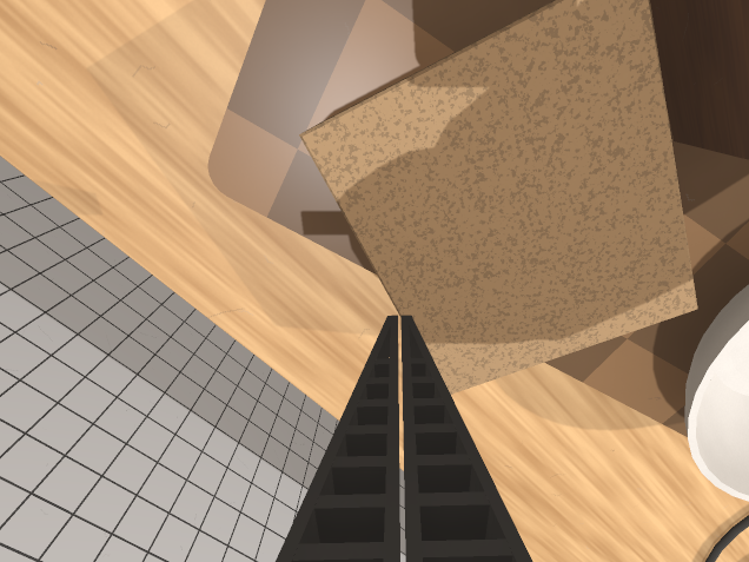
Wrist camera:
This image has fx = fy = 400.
To line the gripper up with the box at (521, 190), it needs to move 4 cm right.
The straight-line distance between the gripper tips and the point at (124, 227) is 12 cm.
The separation between the fingertips and the point at (389, 199) measures 4 cm.
